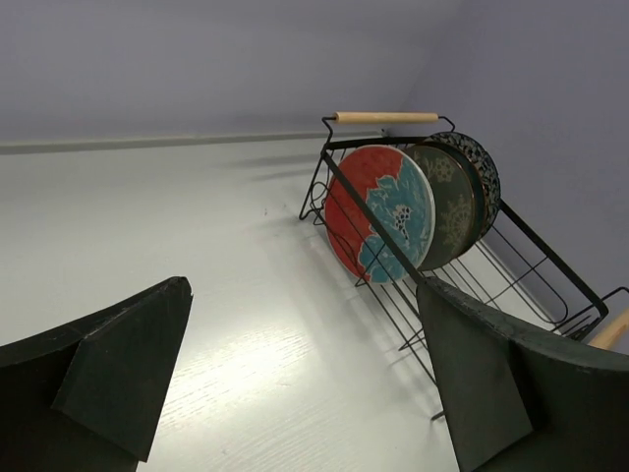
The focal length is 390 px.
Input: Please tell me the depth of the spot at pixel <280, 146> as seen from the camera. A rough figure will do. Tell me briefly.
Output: 80 centimetres, roughly.
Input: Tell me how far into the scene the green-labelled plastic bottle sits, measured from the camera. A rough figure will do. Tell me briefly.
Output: I can't see the green-labelled plastic bottle here.
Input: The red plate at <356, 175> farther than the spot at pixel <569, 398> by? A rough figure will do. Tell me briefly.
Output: About 54 centimetres further away.
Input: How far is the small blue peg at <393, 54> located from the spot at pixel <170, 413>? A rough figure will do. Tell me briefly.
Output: There isn't a small blue peg in this view.
